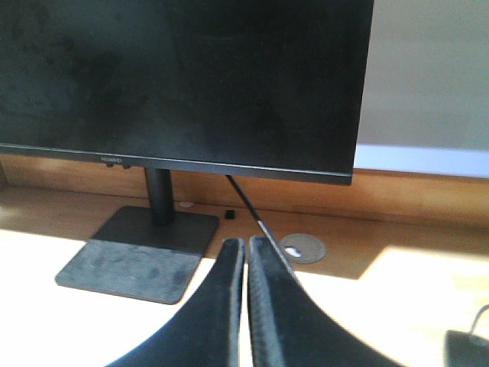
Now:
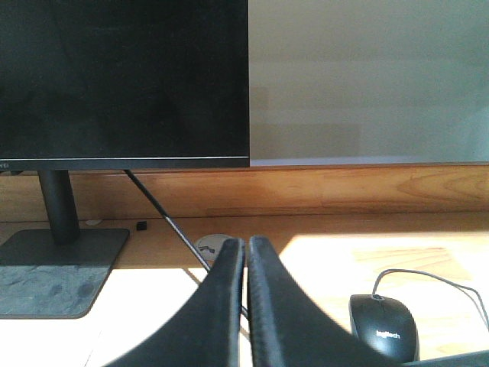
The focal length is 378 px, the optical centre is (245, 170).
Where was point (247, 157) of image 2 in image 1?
[350, 176]
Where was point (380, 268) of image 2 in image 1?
[481, 300]
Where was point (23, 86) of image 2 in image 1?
[138, 89]
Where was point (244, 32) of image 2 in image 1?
[363, 45]
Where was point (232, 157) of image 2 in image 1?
[333, 174]
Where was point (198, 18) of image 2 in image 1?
[314, 29]
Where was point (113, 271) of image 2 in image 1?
[203, 260]
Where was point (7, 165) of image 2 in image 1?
[120, 160]
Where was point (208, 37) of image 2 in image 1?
[323, 50]
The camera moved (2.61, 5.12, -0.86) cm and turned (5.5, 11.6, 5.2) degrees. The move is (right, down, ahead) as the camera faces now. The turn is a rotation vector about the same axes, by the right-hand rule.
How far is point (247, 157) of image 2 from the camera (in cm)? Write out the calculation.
Match in image 1: (350, 176)
Lens distortion: small
Without the rotation = (350, 176) rotated by (-5.5, -11.6, -5.2) degrees = (273, 206)
Parallax in y = 206 - 157 = 49 px
Pixels from centre = 206 - 170 = 36 px
Depth = (focal length * move down - pixels from centre * move ahead) / parallax = (378 * 5.12 - 36 * (-0.86)) / 49 = (1935.36 - (-30.96)) / 49 = 1966.32 / 49 = 40.1 cm
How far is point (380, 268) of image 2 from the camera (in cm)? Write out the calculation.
Match in image 1: (481, 300)
Lens distortion: small
Without the rotation = (481, 300) rotated by (-5.5, -11.6, -5.2) degrees = (402, 309)
Parallax in y = 309 - 268 = 41 px
Pixels from centre = 309 - 170 = 139 px
Depth = (focal length * move down - pixels from centre * move ahead) / parallax = (378 * 5.12 - 139 * (-0.86)) / 41 = (1935.36 - (-119.54)) / 41 = 2054.9 / 41 = 50.1 cm
